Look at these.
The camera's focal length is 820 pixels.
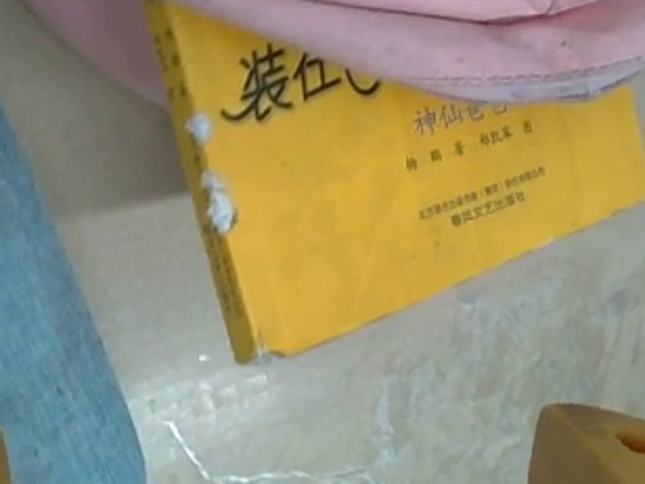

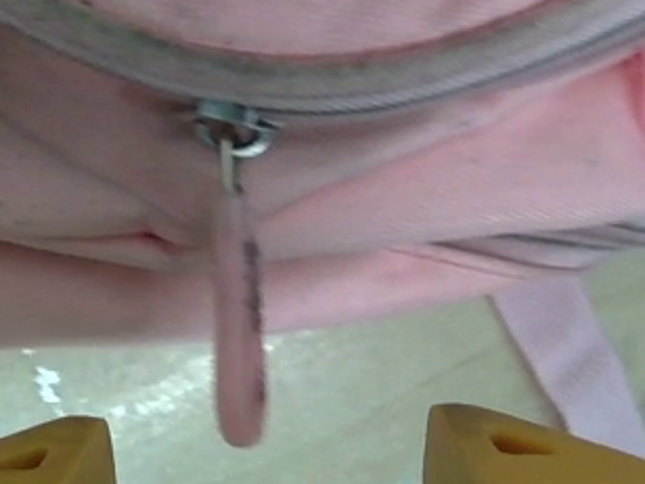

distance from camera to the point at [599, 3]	0.122 m.
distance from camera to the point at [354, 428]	0.184 m.
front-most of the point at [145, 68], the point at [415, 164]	The point at [145, 68].
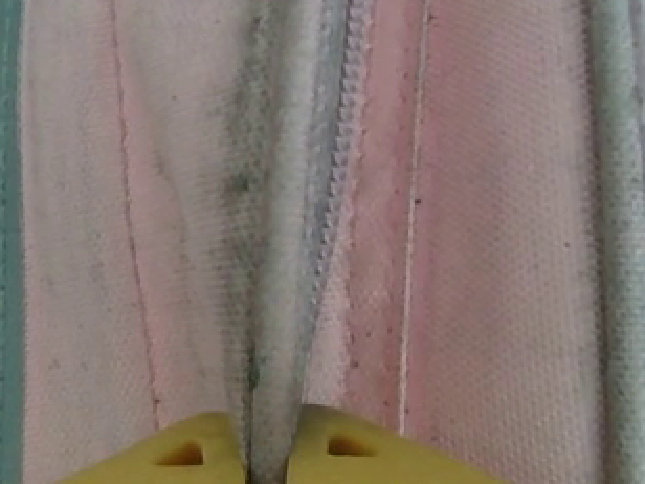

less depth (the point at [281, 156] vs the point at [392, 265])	The point at [281, 156].
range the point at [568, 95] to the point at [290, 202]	0.038 m.
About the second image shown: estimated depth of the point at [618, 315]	0.225 m.
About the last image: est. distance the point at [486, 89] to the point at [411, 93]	0.010 m.
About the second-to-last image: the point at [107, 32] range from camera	0.088 m.
